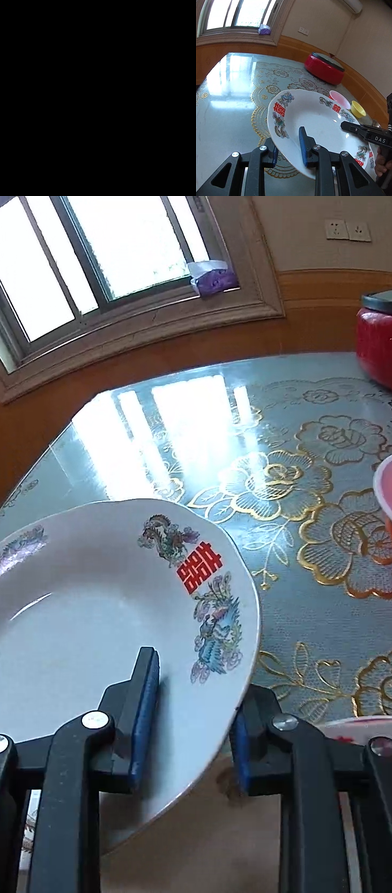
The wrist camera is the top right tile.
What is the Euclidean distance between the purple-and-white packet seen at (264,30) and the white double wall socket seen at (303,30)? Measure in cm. About 55.7 centimeters.
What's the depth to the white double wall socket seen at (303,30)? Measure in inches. Looks like 43.3 inches.
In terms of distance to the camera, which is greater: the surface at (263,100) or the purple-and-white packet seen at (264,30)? The purple-and-white packet seen at (264,30).
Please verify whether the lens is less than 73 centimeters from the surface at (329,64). Yes.
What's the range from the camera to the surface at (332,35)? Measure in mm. Around 1248 millimeters.
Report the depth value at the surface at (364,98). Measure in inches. 43.3 inches, roughly.
